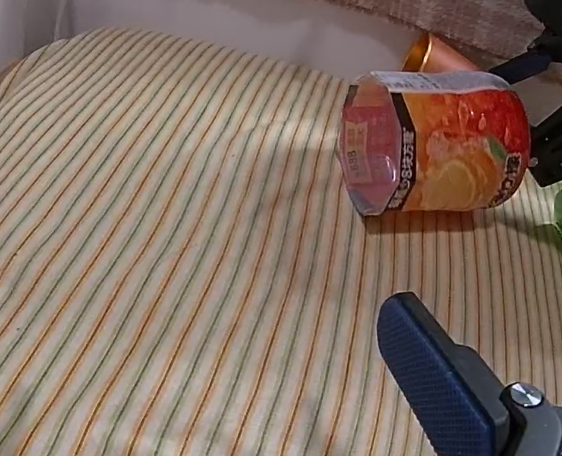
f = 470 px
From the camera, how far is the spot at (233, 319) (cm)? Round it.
Roughly 21 centimeters.
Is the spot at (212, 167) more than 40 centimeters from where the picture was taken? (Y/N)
N
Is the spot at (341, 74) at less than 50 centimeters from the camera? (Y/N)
Y
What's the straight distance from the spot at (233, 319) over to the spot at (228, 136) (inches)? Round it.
Around 5 inches.
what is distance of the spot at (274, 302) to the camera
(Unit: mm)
About 222 millimeters.
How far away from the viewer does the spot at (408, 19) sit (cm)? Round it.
Approximately 33 centimeters.
